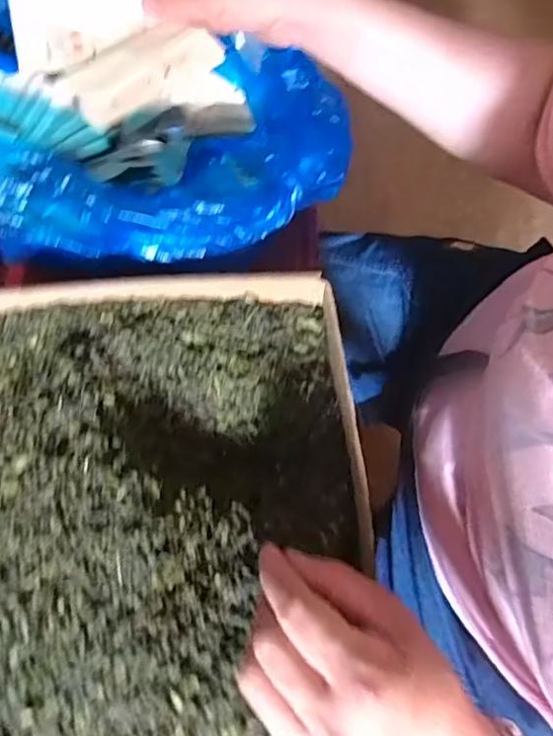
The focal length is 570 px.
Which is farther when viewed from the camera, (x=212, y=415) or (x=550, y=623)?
(x=212, y=415)

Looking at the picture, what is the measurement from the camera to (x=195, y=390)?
0.444 meters

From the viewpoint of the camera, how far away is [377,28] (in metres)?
0.348

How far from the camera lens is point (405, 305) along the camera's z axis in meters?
0.568

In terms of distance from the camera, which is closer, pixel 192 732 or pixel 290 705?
pixel 290 705

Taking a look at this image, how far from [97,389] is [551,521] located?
28.8 cm

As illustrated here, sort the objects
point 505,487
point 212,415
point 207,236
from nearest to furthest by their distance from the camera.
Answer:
point 505,487, point 207,236, point 212,415

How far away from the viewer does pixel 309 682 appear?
0.970ft

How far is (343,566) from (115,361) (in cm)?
20.9

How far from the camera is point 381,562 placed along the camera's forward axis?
554 millimetres

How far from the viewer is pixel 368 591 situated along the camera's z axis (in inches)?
13.21

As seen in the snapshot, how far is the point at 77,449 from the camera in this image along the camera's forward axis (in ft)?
1.299

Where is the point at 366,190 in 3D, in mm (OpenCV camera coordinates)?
(197, -389, 1199)

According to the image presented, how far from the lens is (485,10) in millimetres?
1589

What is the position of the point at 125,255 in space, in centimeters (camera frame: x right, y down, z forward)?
(-11.4, -8.6, 41.6)

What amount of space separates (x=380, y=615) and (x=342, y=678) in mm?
47

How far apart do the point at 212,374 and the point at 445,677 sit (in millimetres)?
228

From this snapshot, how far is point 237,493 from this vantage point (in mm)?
429

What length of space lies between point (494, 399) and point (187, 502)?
0.666 feet

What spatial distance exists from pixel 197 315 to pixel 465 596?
287 mm

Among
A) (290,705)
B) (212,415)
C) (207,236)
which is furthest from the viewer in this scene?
(212,415)

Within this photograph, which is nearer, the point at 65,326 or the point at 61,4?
the point at 61,4

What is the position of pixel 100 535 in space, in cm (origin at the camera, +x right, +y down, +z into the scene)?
(-10.8, 9.7, 37.1)
